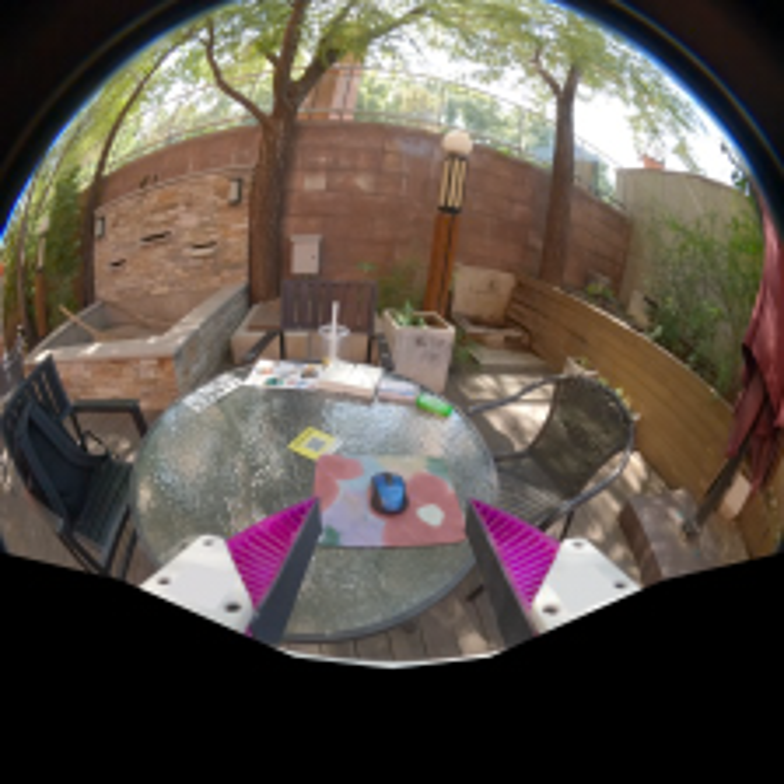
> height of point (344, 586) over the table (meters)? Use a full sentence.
Measured up from the table, point (344, 586) is at 0.000 m.
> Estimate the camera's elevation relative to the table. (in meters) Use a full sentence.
The camera is 0.425 m above the table.
